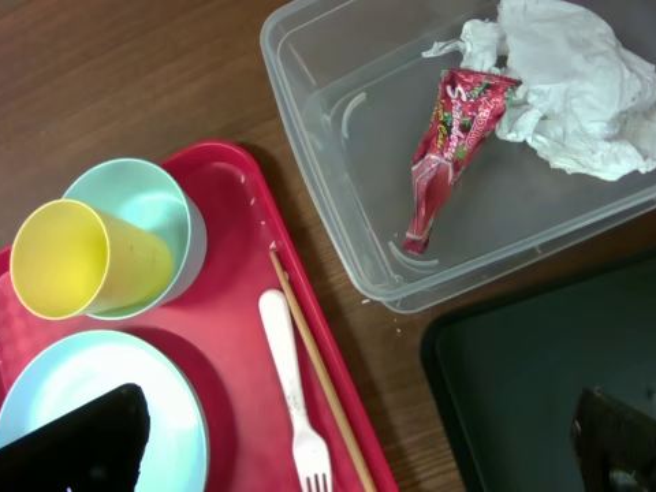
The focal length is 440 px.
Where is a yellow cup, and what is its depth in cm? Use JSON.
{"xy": [92, 264], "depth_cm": 32.6}
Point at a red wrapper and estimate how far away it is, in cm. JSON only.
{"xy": [474, 90], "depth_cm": 30.9}
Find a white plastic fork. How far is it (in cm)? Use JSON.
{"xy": [310, 446], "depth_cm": 31.2}
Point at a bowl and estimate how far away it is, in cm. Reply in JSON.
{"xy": [127, 189], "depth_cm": 35.3}
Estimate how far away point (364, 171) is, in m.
0.340
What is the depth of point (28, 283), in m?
0.286
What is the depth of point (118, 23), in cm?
40.9
